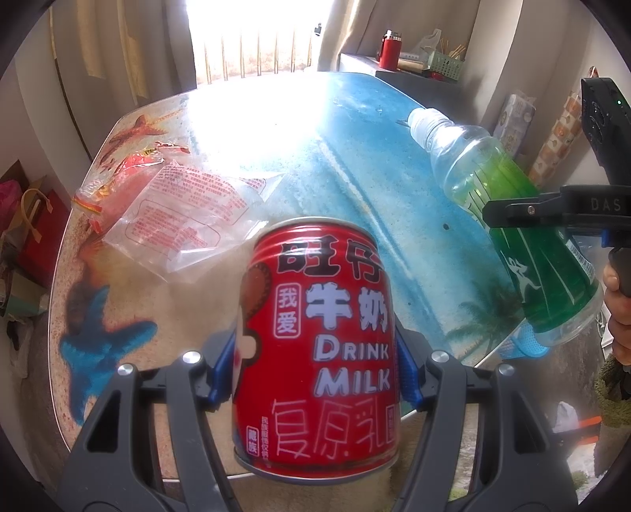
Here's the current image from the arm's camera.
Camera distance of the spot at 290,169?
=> 22.8 centimeters
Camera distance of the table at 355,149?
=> 25.8 centimeters
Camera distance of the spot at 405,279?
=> 17.2 centimeters
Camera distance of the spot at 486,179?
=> 13.4 centimeters
